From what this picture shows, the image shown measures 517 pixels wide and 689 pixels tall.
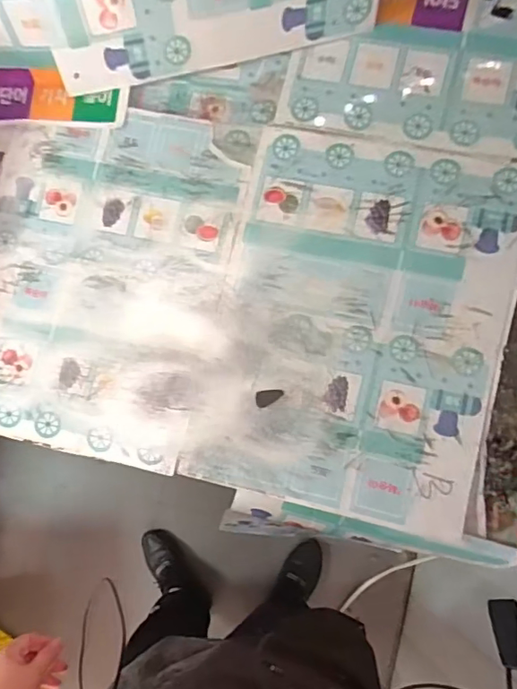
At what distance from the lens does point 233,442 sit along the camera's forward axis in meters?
0.740

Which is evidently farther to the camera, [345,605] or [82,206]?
[345,605]

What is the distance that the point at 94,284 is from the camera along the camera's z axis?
81.2 cm

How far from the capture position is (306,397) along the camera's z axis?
0.755 m

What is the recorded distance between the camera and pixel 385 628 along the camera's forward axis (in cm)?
137.4

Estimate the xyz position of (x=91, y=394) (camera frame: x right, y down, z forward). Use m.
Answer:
(-0.251, 0.078, 0.763)

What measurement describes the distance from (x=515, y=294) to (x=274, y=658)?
0.578 meters

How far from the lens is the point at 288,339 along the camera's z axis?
2.534 ft

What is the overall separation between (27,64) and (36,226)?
245mm

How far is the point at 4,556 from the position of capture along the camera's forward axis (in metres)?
1.449

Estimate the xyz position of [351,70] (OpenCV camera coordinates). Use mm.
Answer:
(129, -392, 888)

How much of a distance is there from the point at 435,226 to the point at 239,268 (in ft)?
0.910

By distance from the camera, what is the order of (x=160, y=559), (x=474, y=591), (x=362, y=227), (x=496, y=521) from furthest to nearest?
(x=160, y=559)
(x=474, y=591)
(x=362, y=227)
(x=496, y=521)

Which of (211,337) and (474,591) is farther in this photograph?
(474,591)

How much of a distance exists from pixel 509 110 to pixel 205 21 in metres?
0.442

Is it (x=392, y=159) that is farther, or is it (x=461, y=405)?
(x=392, y=159)

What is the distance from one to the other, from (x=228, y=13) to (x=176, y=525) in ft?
4.062

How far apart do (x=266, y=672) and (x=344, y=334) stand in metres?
0.467

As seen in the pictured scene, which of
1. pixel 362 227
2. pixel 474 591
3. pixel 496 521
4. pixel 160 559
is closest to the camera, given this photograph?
pixel 496 521

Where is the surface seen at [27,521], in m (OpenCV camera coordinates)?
(-0.706, 0.543, 1.475)

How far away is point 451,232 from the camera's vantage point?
0.809 meters

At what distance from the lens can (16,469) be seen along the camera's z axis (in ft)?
4.899

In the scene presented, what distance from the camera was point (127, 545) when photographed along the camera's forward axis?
149.3 cm
